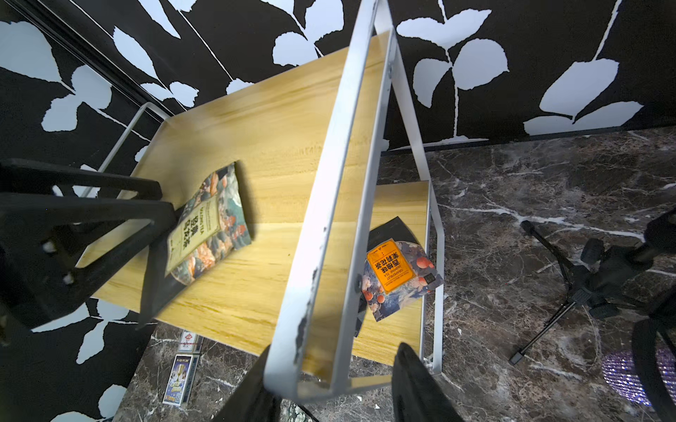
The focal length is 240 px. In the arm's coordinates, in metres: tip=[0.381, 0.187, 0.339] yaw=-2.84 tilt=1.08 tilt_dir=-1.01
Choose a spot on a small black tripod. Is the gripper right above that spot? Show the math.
Small black tripod: at (592, 287)
Where the gripper would land: (336, 352)
Offset right in the image ≈ 0.184 m
Offset up in the image ≈ 0.069 m
Image right, in the arm's axes = (cos(yaw), sin(yaw)) = (cos(-2.84), sin(-2.84)) = (-0.955, -0.297)
Image up, in the arm's axes = (-sin(yaw), cos(yaw)) = (0.297, -0.955)
Move = offset right × image right + offset up × image up = 0.184 × (-0.955, -0.297) + 0.069 × (0.297, -0.955) = (-0.155, -0.121) m
Goal = tip + move = (0.381, 0.187) + (-0.155, -0.121) = (0.226, 0.066) m
Length of the move = √((-0.155)² + (-0.121)²) = 0.197 m
Lined up (within 0.02 m)? 0.197 ≥ 0.02, so no
